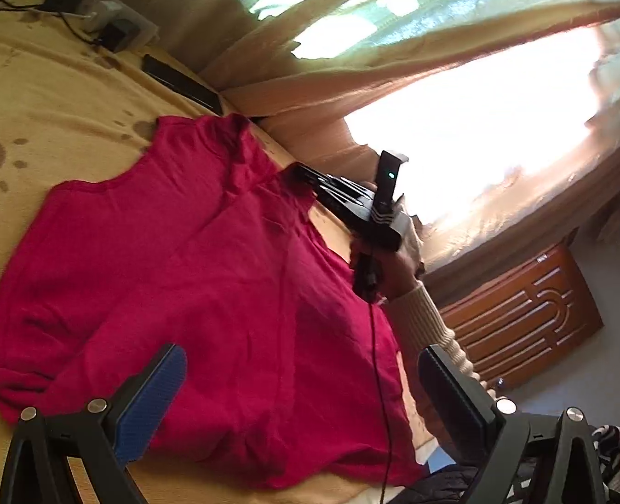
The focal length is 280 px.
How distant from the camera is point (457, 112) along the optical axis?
0.585m

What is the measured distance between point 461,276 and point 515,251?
0.330 metres

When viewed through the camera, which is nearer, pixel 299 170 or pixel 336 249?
pixel 299 170

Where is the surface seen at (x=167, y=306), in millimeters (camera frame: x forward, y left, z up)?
(154, 86, -32)

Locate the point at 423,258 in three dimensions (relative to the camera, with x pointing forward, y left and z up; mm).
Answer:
(995, -421, -23)

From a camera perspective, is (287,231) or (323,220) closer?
(287,231)

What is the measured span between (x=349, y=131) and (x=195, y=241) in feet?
1.631

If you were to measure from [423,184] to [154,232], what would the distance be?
817mm

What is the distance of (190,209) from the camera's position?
0.223 meters

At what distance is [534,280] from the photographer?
1.806 m

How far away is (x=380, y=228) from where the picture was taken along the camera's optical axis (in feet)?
1.079

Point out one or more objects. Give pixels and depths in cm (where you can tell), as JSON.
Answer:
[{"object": "cream sleeve", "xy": [427, 326]}, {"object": "red shirt", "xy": [187, 289], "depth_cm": 17.6}]

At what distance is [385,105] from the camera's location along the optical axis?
0.547 m

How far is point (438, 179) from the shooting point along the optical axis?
2.667 feet

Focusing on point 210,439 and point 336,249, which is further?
point 336,249

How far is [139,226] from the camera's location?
168 millimetres

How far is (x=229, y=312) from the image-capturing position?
0.634 ft

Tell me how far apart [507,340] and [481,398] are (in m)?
2.461
